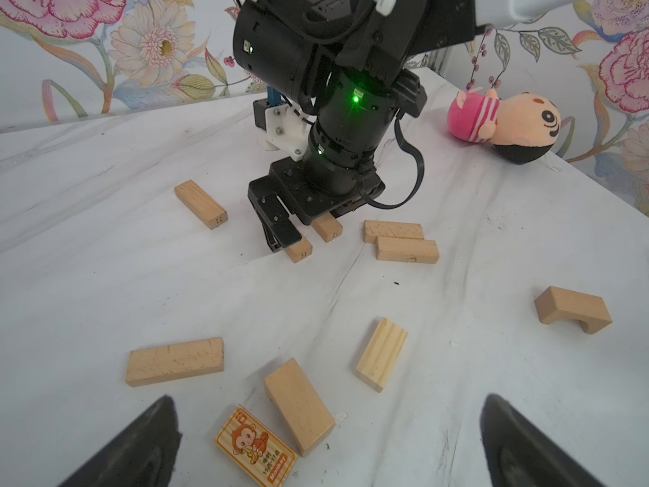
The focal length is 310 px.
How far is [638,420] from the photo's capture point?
11.50 inches

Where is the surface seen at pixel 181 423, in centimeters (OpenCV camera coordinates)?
(-11.5, 13.6, 25.4)

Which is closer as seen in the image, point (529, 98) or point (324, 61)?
point (324, 61)

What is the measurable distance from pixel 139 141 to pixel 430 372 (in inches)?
19.20

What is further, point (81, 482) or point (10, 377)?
point (10, 377)

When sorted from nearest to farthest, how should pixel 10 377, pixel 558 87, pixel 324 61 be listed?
pixel 324 61 → pixel 10 377 → pixel 558 87

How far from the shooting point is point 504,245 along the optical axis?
416 millimetres

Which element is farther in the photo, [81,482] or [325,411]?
[325,411]

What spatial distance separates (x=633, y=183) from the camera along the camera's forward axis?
551 millimetres

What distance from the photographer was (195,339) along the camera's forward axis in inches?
11.69

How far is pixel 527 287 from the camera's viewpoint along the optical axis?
376 millimetres

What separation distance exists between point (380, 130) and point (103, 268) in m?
0.31

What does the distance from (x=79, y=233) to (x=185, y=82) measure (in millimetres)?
340

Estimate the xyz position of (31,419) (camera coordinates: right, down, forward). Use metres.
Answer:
(-0.227, 0.127, 0.247)

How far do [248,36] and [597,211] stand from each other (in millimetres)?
565

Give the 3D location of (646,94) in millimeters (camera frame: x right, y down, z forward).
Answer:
(540, -233, 501)

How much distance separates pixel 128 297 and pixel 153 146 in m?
0.24

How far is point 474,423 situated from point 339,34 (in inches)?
12.32

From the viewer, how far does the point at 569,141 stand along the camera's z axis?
61.5 cm

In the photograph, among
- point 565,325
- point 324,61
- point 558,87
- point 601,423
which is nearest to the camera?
point 324,61

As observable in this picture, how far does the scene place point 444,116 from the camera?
617 millimetres

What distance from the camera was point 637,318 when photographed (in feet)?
1.20

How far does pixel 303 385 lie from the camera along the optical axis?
0.25 meters
